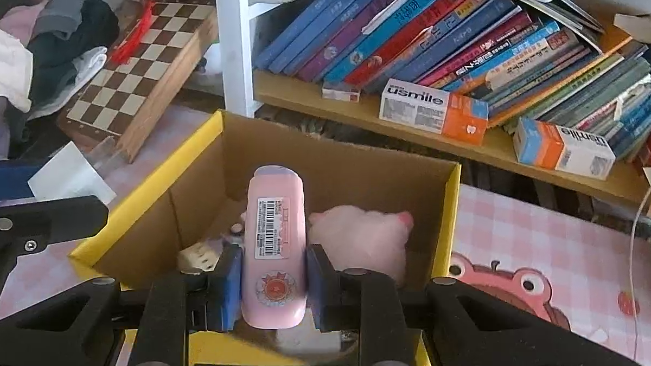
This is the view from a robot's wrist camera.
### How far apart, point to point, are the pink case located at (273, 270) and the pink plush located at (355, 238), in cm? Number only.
20.9

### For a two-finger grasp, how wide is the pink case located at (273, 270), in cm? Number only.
2.1

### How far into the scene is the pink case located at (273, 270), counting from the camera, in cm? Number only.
13.4

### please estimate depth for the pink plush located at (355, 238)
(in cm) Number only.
32.9

